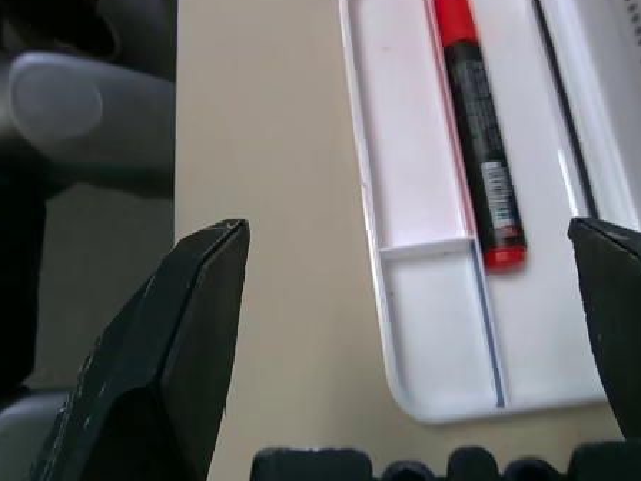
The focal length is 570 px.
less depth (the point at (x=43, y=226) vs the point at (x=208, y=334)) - The point at (x=208, y=334).
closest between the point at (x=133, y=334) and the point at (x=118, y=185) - The point at (x=133, y=334).
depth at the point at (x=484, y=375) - 7.9 inches.
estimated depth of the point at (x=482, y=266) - 8.0 inches.
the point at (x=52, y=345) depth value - 43.2 inches.
